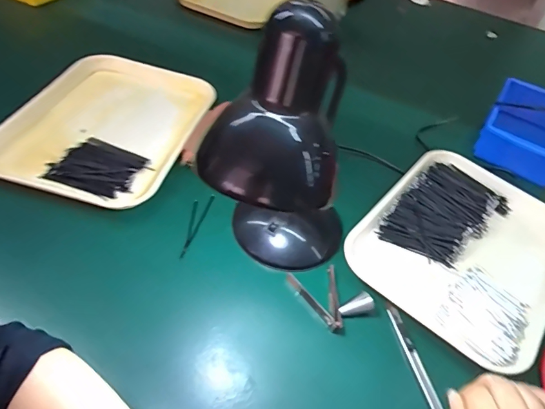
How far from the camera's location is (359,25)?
1.082 m

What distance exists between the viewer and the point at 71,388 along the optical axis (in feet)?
0.914

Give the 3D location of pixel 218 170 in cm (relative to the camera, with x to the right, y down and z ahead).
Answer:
(-3.8, -2.4, 29.5)

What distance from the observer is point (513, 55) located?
43.06 inches

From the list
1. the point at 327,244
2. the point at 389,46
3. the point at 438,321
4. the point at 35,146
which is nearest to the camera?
the point at 438,321

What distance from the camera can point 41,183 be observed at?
1.708 feet

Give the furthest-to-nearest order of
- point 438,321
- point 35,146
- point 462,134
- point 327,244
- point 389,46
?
point 389,46, point 462,134, point 35,146, point 327,244, point 438,321

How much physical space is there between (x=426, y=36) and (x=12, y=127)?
1.010 meters

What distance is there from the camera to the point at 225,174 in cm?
29.4

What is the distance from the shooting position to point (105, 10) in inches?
36.04

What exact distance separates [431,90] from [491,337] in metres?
0.910

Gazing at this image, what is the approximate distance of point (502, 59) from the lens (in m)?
1.109

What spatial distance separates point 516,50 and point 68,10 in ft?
3.626

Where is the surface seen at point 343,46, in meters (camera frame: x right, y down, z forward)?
(0.191, -0.423, 1.103)

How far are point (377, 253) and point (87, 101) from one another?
1.556 ft

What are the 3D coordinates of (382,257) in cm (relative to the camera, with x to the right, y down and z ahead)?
(13.5, 6.4, 50.2)

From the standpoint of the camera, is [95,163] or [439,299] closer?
[439,299]

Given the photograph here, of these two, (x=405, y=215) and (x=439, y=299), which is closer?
(x=439, y=299)

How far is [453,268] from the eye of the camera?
498mm

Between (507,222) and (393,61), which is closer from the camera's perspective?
(507,222)

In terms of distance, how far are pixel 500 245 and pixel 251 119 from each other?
41.8cm

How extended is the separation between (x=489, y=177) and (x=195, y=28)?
2.265ft

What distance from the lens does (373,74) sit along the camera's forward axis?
3.809 ft
